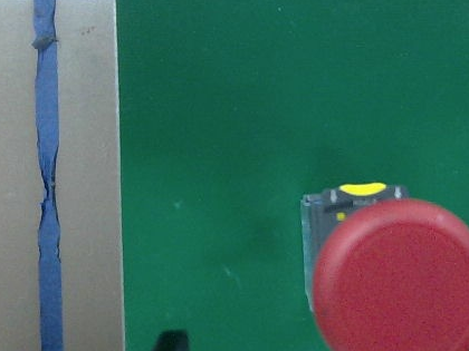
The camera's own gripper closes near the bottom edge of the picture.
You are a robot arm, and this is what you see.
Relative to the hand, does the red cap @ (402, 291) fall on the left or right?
right

